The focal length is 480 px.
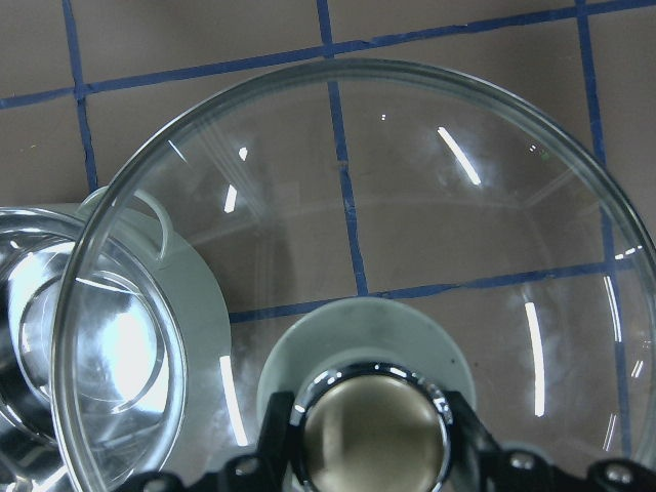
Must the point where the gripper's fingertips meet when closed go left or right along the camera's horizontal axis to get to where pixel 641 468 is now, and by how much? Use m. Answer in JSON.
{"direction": "right", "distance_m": 0.056}

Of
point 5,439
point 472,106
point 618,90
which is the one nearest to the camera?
point 472,106

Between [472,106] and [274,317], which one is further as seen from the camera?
[274,317]

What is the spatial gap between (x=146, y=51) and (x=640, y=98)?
464mm

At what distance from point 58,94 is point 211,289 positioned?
247 mm

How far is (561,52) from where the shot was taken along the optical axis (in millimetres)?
439

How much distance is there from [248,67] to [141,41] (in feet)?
0.34

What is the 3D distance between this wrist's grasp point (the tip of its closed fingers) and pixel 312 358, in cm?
3.1

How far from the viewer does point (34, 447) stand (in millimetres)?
412

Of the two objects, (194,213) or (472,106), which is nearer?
(472,106)

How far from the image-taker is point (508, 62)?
44.1 centimetres

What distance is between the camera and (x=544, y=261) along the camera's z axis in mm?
448

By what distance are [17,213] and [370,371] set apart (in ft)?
1.02

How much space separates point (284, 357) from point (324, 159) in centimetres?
32.3

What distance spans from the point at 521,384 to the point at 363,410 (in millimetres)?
384

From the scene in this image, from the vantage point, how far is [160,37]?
1.484 ft

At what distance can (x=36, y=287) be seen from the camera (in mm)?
422

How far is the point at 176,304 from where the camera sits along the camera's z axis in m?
0.35

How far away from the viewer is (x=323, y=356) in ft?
0.48

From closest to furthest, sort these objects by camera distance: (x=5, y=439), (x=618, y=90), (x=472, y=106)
(x=472, y=106), (x=5, y=439), (x=618, y=90)

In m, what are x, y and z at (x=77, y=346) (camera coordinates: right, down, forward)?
(-0.104, 0.042, 0.196)

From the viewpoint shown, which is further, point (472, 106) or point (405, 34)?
point (405, 34)

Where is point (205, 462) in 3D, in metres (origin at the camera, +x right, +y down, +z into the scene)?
(-0.120, 0.209, 0.460)

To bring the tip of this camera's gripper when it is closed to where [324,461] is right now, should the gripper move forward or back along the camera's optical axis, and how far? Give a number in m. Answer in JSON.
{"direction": "back", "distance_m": 0.036}

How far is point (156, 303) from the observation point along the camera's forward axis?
1.105 ft

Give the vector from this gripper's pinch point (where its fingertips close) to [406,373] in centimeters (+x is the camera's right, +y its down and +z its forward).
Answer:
(0.9, -2.3, -3.2)

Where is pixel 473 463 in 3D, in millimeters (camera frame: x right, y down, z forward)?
(36, 55, 121)
